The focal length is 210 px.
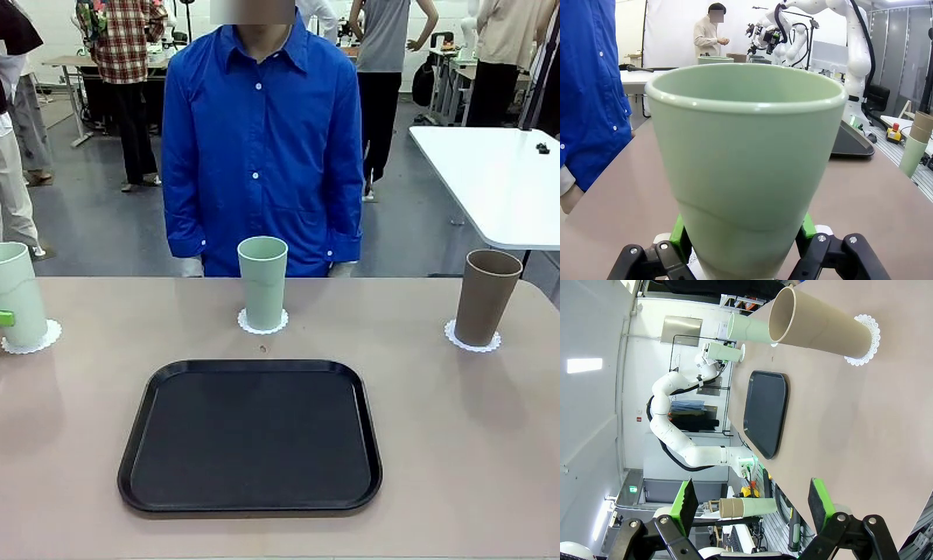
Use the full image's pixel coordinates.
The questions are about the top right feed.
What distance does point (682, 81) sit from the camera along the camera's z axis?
0.305 ft

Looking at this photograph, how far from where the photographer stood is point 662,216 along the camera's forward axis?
23.3 centimetres

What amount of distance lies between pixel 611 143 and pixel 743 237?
1.830ft

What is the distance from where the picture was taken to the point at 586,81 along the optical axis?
0.386 meters

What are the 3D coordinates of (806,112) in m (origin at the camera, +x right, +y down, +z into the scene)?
(0.016, -0.008, 0.054)

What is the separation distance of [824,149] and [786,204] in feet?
0.077

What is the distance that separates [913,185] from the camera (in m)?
0.327

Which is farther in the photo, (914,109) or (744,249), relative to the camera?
(914,109)

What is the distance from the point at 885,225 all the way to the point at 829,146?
27.2 centimetres

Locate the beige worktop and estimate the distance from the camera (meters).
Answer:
(618, 204), 0.236 meters

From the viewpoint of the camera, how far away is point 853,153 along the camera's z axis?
1.331 ft

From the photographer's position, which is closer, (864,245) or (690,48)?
(864,245)

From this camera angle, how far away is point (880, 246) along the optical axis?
20.6 centimetres

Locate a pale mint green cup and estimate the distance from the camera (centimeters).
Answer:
[746,169], 5.9 centimeters

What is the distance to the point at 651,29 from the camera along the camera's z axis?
2391 millimetres

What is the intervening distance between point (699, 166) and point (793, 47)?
2.369m

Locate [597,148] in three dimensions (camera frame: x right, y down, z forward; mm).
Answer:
(-383, 16, 456)

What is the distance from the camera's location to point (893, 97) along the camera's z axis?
116.49 inches

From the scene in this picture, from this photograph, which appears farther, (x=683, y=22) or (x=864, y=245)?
(x=683, y=22)
